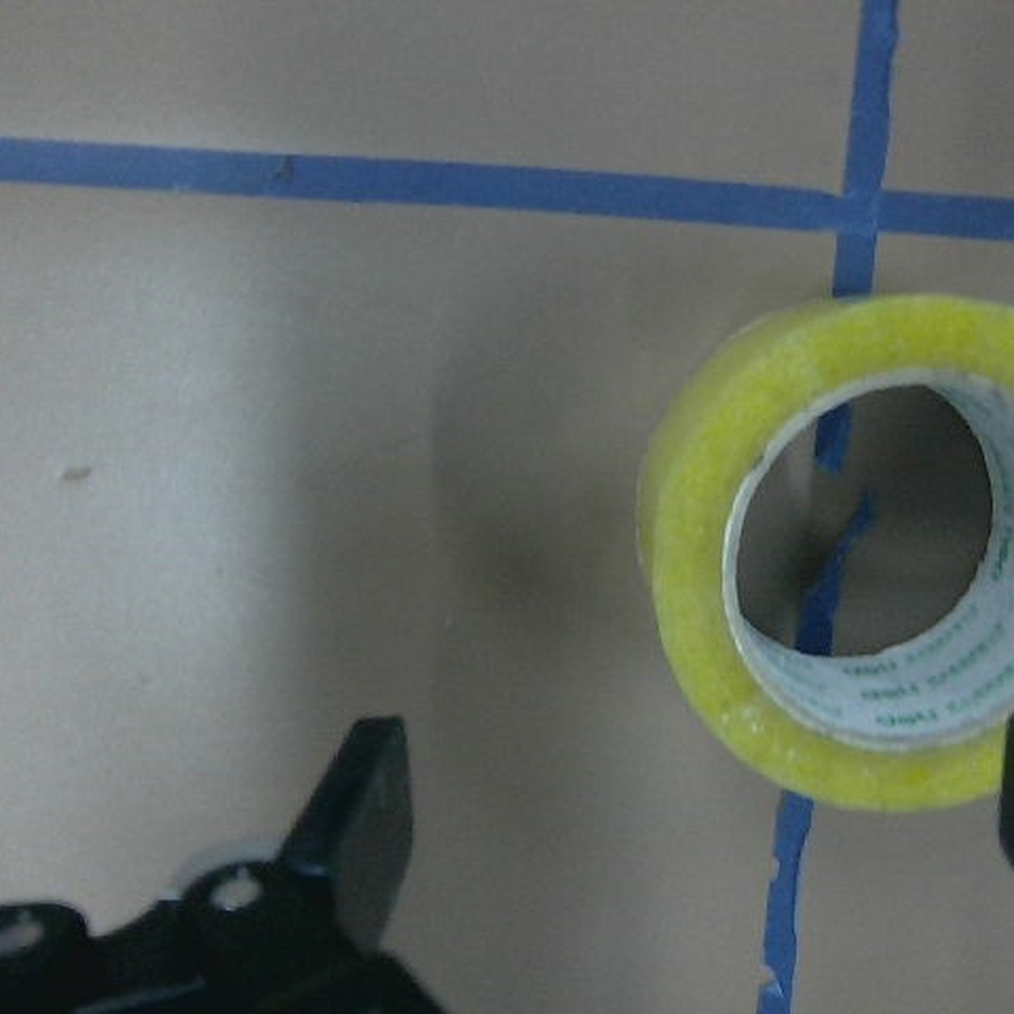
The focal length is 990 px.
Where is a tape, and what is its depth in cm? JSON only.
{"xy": [898, 727], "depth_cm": 22.5}
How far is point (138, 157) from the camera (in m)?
0.23
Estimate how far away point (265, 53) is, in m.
0.22
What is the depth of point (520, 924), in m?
0.27
